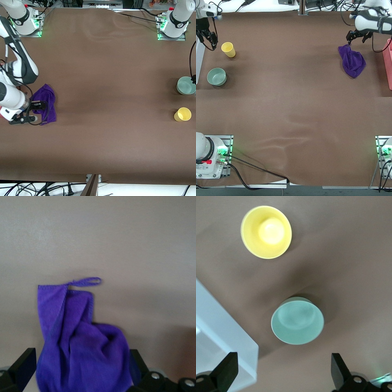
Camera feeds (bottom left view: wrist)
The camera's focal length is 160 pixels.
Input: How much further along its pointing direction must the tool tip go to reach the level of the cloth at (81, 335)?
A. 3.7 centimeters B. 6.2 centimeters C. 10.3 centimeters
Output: B
